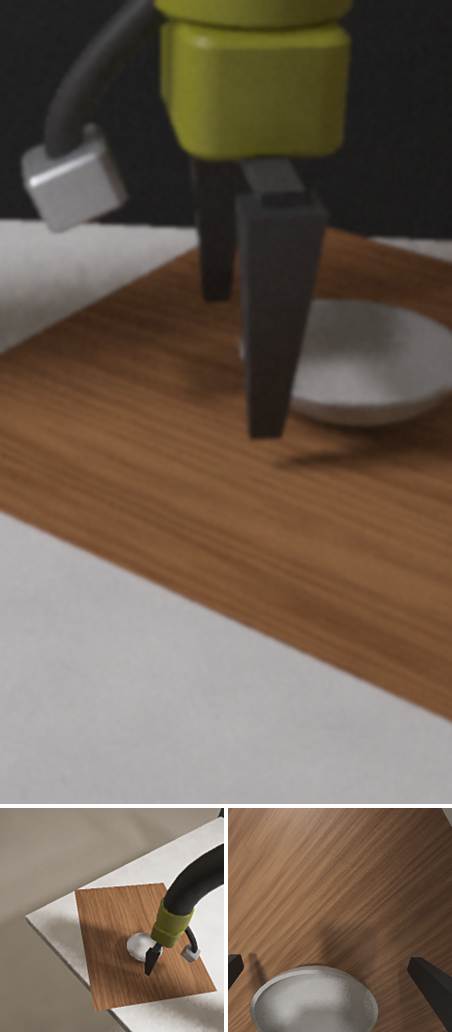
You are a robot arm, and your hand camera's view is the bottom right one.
Which direction, up or down in its own view, must the hand go to point right at the bowl? Answer in a sentence.
Answer:
Move the hand down.
Can you confirm the bowl lies to the right of the end effector? Reply YES or NO.
Answer:
NO
How far is the bowl from where the picture was taken? Tell me briefly.
Answer:
Looks like 117 mm.
